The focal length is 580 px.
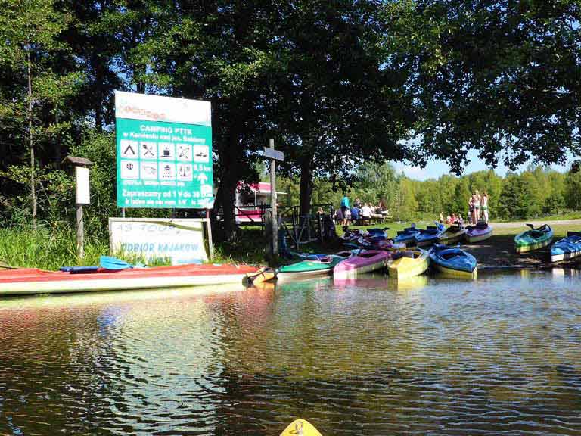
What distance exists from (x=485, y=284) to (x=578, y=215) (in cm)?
3227

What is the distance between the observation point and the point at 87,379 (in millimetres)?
6362

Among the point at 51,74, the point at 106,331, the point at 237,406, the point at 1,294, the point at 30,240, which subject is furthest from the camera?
the point at 51,74

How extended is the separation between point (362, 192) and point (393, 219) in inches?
555

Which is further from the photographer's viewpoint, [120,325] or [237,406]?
[120,325]

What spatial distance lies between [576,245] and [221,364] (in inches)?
647

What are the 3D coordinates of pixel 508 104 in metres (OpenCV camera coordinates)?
(6.92, -3.61, 17.85)

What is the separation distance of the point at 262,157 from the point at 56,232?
9.16m

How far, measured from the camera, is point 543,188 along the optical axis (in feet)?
227

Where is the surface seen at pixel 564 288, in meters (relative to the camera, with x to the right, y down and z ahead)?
(6.44, 1.65, 13.16)

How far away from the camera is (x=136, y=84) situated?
23452 mm

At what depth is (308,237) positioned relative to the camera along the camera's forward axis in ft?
81.0

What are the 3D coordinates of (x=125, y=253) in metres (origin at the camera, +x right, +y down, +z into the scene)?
(-4.57, 0.98, 16.37)

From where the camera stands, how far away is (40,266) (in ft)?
50.6

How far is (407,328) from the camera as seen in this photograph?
8.69 metres

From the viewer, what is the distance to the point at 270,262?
1903 centimetres

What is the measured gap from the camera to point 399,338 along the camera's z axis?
26.0ft

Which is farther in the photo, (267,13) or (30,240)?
(267,13)

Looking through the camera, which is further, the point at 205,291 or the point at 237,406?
the point at 205,291

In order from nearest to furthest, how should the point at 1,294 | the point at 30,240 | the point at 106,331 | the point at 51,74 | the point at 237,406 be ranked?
the point at 237,406 < the point at 106,331 < the point at 1,294 < the point at 30,240 < the point at 51,74

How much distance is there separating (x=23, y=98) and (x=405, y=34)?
1296 centimetres

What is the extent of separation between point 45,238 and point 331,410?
13.3 meters

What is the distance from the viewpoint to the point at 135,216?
722 inches
